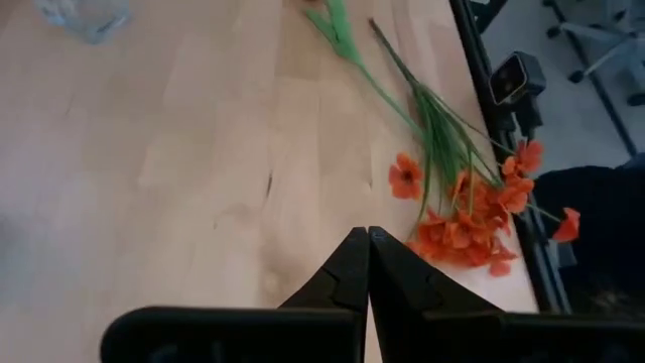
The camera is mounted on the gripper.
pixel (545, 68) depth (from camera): 1.93 metres
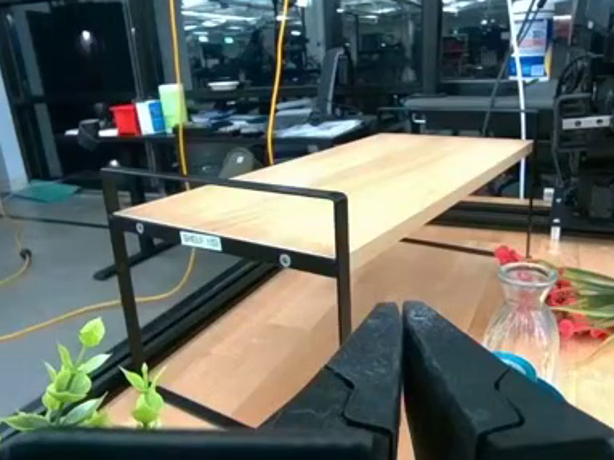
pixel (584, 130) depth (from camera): 0.53 metres
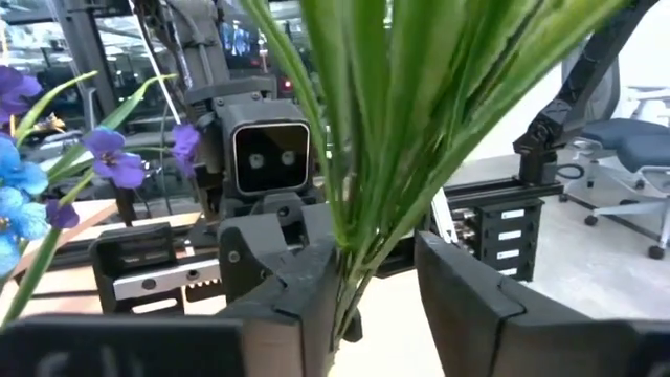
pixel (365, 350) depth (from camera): 0.36 metres
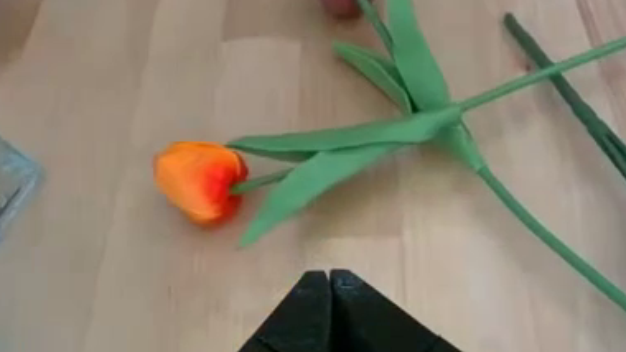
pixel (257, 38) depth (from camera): 0.31 metres
